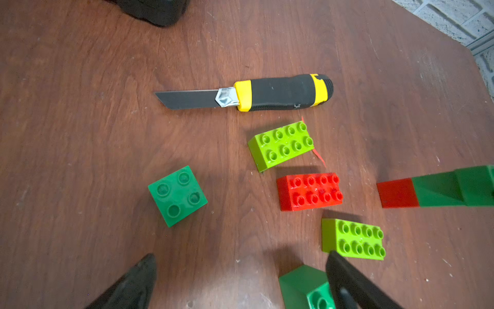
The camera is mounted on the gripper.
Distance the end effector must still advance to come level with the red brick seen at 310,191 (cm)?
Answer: 7.5 centimeters
